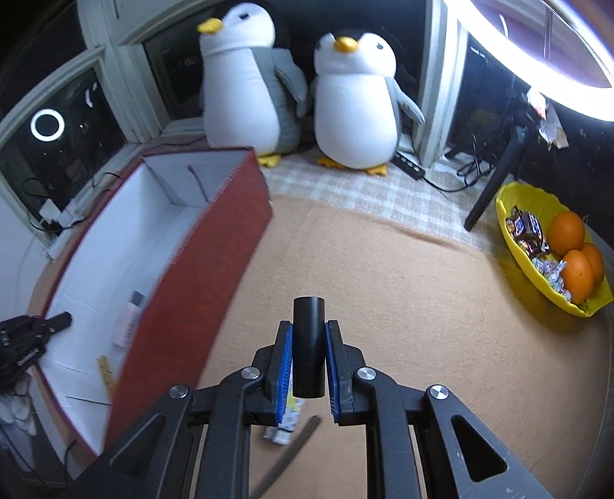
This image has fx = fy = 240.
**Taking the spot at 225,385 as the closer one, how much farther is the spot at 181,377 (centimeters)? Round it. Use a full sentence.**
The spot at 181,377 is farther from the camera than the spot at 225,385 by 10 centimetres.

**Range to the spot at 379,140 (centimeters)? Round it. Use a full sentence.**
The range from the camera to the spot at 379,140 is 27 centimetres.

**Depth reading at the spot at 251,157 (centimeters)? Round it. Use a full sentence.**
The spot at 251,157 is at a depth of 20 centimetres.

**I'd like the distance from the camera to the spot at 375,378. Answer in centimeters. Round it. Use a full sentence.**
Relative to the camera, the spot at 375,378 sits at a depth of 7 centimetres.

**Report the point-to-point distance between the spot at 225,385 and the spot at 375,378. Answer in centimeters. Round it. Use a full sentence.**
Going straight from the spot at 225,385 to the spot at 375,378 covers 5 centimetres.

